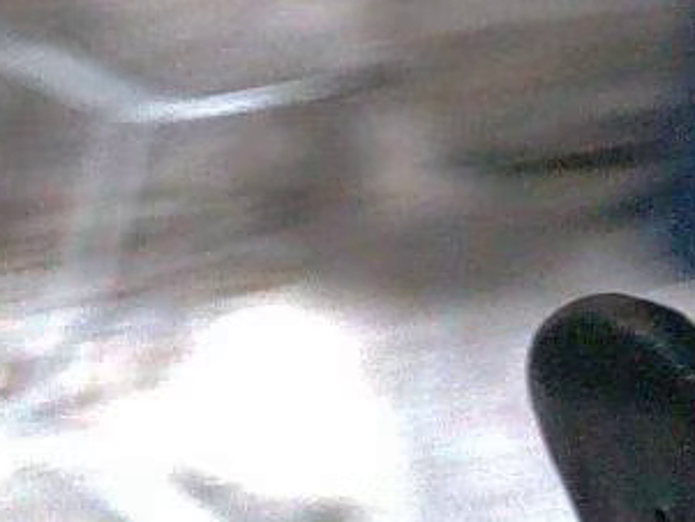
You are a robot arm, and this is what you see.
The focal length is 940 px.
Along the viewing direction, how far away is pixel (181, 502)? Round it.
~0.84 m

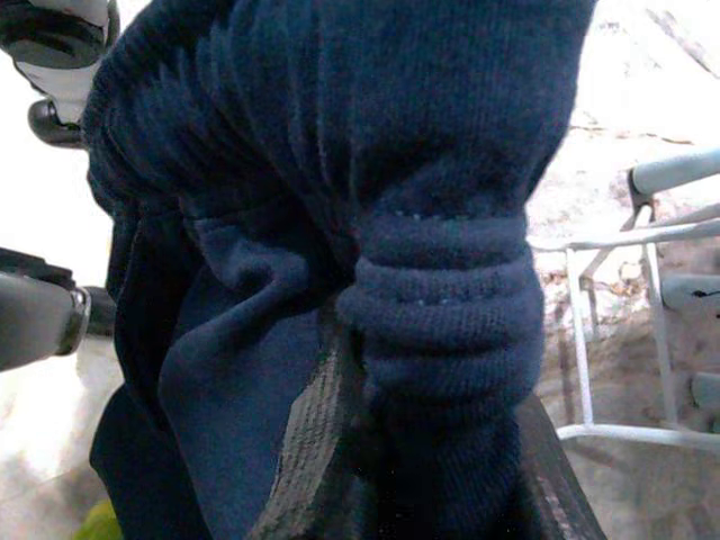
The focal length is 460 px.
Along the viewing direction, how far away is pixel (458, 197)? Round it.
~0.06 m

